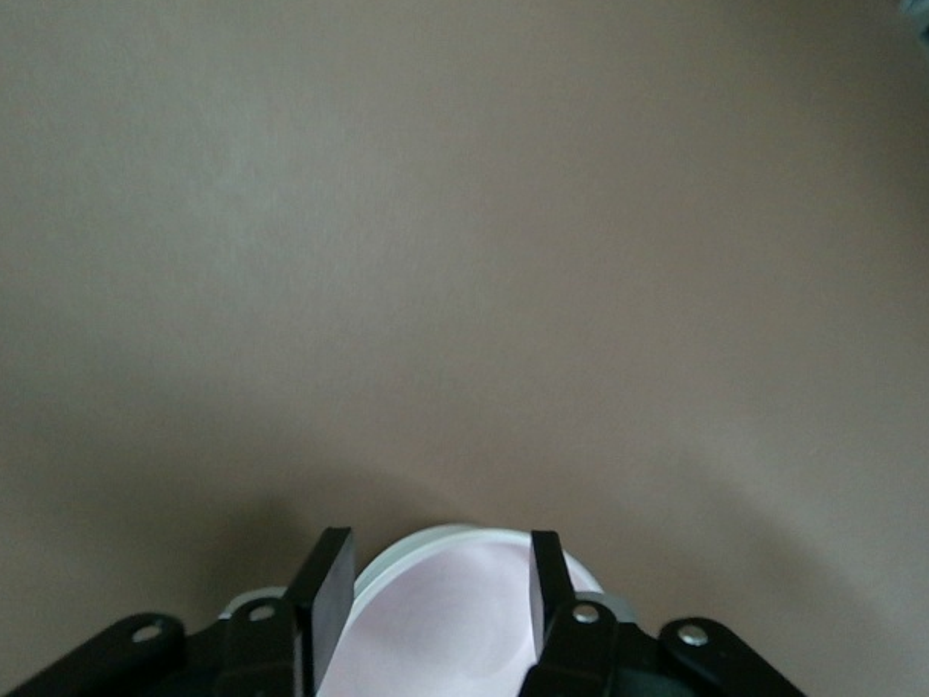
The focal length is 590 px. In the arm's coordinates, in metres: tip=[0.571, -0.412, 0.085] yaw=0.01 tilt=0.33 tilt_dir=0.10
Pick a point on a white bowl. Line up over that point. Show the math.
White bowl: pixel (377, 562)
Where the gripper would land: (384, 473)
Error right in the image ≈ -0.006 m
Error up in the image ≈ -0.032 m
Image right, in the arm's axes = (cos(yaw), sin(yaw)) = (cos(0.01), sin(0.01)) = (1.000, 0.010)
Image up, in the arm's axes = (-sin(yaw), cos(yaw)) = (-0.010, 1.000)
Move = error right × image right + error up × image up = -0.006 × (1.000, 0.010) + (-0.032) × (-0.010, 1.000) = (-0.006, -0.032) m
New position = tip + move = (0.571, -0.412) + (-0.006, -0.032) = (0.565, -0.444) m
Distance to move = √((-0.006)² + (-0.032)²) = 0.033 m
Lined up already (within 0.02 m)? 0.033 ≥ 0.02, so no
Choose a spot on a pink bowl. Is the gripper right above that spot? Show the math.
Pink bowl: pixel (443, 623)
Where the gripper would land: (384, 473)
Error right in the image ≈ 0.020 m
Error up in the image ≈ -0.064 m
Image right, in the arm's axes = (cos(yaw), sin(yaw)) = (cos(0.01), sin(0.01)) = (1.000, 0.010)
Image up, in the arm's axes = (-sin(yaw), cos(yaw)) = (-0.010, 1.000)
Move = error right × image right + error up × image up = 0.020 × (1.000, 0.010) + (-0.064) × (-0.010, 1.000) = (0.021, -0.064) m
New position = tip + move = (0.571, -0.412) + (0.021, -0.064) = (0.592, -0.476) m
Distance to move = √(0.021² + (-0.064)²) = 0.067 m
Lined up (within 0.02 m)? 0.067 ≥ 0.02, so no
